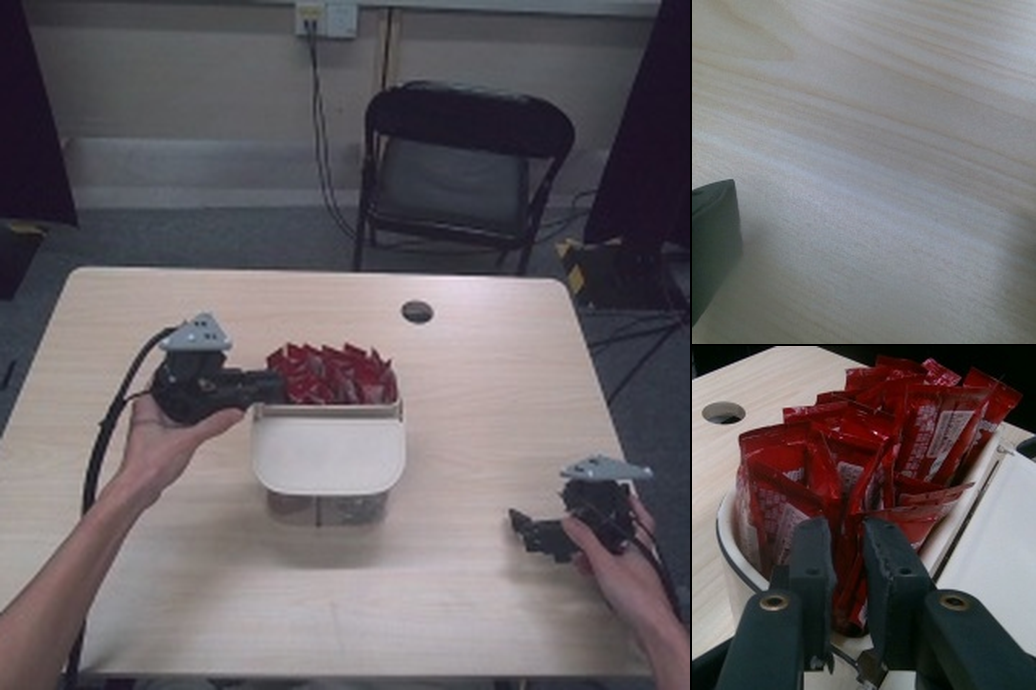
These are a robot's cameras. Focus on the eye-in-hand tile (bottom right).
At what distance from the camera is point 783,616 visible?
6.3 cm

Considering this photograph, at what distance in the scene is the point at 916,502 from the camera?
0.386ft

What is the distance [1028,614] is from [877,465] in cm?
8.0

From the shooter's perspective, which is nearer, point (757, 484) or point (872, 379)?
point (757, 484)

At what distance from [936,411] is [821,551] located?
88 mm

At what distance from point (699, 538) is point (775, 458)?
181 mm

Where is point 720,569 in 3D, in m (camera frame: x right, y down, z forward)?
(-0.108, 0.039, 0.252)

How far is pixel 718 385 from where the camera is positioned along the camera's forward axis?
434 mm

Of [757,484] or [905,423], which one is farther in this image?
[905,423]

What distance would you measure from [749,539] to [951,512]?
77 mm

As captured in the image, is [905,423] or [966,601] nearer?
[966,601]

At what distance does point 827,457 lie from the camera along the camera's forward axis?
0.12 meters

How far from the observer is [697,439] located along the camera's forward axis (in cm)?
35.1

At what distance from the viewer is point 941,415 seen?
0.474 ft

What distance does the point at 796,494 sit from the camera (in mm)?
108

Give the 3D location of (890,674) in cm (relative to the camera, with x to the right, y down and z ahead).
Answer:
(0.7, 4.2, 9.6)

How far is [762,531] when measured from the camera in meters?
0.11

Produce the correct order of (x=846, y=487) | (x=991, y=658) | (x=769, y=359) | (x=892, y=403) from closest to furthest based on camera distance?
(x=991, y=658)
(x=846, y=487)
(x=892, y=403)
(x=769, y=359)

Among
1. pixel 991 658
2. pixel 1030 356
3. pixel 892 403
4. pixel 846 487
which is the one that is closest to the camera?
pixel 991 658

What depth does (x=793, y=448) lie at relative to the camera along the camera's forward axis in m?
0.12

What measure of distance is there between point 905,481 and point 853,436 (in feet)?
0.09

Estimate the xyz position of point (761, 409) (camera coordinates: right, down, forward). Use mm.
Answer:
(-125, -131, 414)

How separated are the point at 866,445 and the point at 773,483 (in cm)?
3.5
